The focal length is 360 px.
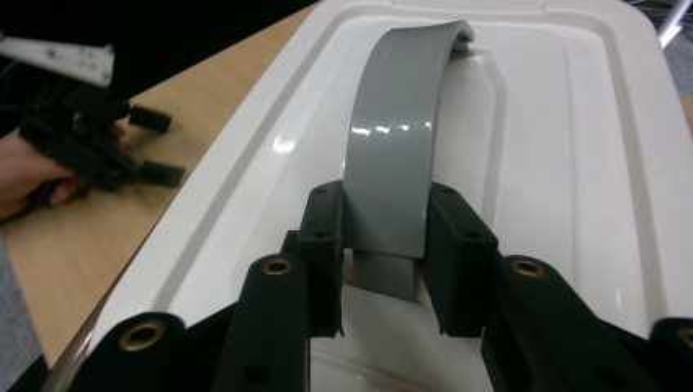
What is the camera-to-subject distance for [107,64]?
0.298m

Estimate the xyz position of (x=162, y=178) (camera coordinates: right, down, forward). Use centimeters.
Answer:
(-17.1, -1.6, 33.1)

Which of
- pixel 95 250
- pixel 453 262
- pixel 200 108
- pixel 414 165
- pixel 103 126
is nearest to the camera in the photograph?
pixel 453 262

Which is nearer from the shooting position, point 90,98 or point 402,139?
point 402,139

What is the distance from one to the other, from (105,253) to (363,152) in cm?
30.9

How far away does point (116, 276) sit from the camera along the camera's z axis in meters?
0.302

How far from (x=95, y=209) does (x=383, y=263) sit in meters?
0.355

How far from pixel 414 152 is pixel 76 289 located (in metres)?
0.330

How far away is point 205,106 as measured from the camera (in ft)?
1.437

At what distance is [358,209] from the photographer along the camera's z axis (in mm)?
110

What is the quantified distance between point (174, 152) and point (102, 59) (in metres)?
0.118

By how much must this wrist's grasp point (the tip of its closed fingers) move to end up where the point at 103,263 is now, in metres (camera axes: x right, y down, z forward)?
(-0.223, 0.054, 0.200)

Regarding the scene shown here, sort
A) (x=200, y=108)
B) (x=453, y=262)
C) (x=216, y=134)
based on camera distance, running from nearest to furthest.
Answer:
(x=453, y=262) → (x=216, y=134) → (x=200, y=108)

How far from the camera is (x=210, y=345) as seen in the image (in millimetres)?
63

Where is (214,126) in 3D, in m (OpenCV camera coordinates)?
(-0.153, -0.081, 0.414)

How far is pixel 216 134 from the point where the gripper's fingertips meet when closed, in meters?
0.341

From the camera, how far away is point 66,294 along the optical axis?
0.297 m

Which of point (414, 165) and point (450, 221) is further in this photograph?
point (414, 165)

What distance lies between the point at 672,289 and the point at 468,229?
69 millimetres

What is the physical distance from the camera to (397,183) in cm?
10.4

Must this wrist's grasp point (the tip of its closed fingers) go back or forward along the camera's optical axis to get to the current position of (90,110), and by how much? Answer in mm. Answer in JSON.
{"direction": "forward", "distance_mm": 190}

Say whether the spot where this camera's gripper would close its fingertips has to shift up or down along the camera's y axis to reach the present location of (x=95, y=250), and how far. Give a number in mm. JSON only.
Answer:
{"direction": "down", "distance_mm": 44}

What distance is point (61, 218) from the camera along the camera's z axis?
0.349 meters

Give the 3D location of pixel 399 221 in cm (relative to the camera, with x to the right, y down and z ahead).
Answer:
(1.5, 0.7, 10.2)

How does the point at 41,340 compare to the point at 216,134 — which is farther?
the point at 216,134

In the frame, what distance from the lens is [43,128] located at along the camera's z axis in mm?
285
